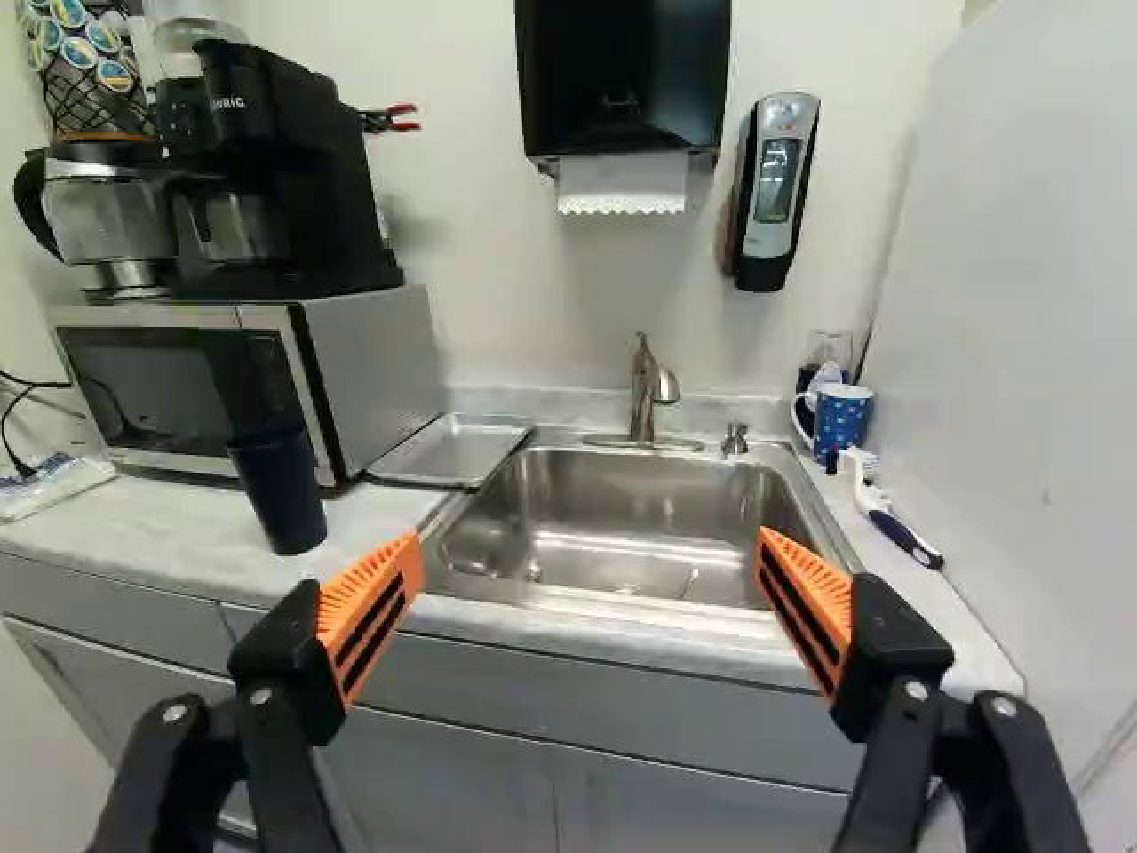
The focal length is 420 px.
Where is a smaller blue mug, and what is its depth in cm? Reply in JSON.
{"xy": [839, 422], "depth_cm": 76.5}
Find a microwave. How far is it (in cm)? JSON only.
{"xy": [162, 381], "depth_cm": 67.7}
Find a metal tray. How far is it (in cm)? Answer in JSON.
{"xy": [453, 454], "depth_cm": 88.0}
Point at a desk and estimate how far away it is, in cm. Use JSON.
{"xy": [162, 519], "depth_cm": 67.3}
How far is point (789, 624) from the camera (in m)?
0.151
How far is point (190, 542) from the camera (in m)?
0.619
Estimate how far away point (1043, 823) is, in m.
0.075
